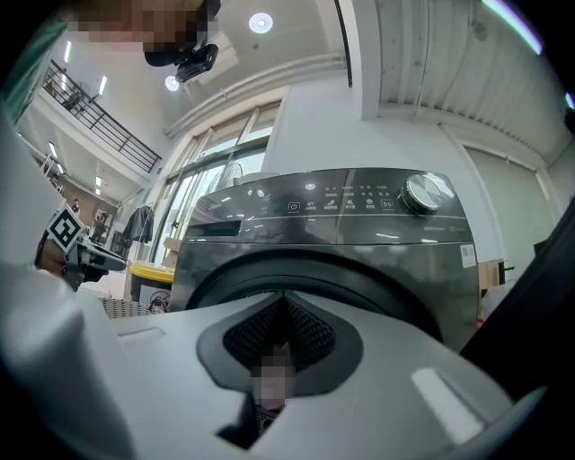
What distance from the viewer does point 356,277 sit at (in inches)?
5.10

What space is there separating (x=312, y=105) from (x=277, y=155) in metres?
1.194

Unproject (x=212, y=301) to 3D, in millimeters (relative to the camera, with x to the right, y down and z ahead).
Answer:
(-117, 123, 189)

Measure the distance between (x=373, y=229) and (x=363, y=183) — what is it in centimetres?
6.5

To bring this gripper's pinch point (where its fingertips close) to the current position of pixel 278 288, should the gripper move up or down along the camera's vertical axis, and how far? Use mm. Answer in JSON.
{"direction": "down", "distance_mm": 24}

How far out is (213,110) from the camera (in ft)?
9.839

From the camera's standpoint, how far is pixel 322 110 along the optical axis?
154.0cm

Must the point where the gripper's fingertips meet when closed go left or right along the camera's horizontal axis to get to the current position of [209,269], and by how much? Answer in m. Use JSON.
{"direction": "left", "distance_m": 0.123}

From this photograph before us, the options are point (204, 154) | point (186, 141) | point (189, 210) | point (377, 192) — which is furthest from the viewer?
point (186, 141)

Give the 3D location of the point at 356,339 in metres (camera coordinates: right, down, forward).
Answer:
(0.033, 0.053, 0.048)

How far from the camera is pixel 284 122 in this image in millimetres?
1650

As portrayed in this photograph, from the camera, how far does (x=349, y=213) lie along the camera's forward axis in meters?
0.155

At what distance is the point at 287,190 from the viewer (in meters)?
0.205

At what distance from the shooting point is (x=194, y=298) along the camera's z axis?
0.684ft

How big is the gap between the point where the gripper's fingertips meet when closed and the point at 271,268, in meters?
0.065

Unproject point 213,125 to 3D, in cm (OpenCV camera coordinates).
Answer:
(-229.2, -324.6, 349.0)

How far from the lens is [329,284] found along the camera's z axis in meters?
0.138

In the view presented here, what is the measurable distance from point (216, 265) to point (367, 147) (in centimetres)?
157.9

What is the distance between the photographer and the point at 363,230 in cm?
14.1

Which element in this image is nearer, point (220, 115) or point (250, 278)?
point (250, 278)

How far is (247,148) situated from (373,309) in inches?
104.99

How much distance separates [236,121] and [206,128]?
1.345 meters

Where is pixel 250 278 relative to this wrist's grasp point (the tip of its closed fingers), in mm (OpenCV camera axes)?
(-40, 20, 70)

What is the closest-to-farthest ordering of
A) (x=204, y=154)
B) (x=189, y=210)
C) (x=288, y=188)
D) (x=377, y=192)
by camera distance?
(x=377, y=192) → (x=288, y=188) → (x=189, y=210) → (x=204, y=154)

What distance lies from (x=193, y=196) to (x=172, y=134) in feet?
12.841

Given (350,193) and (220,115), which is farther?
(220,115)
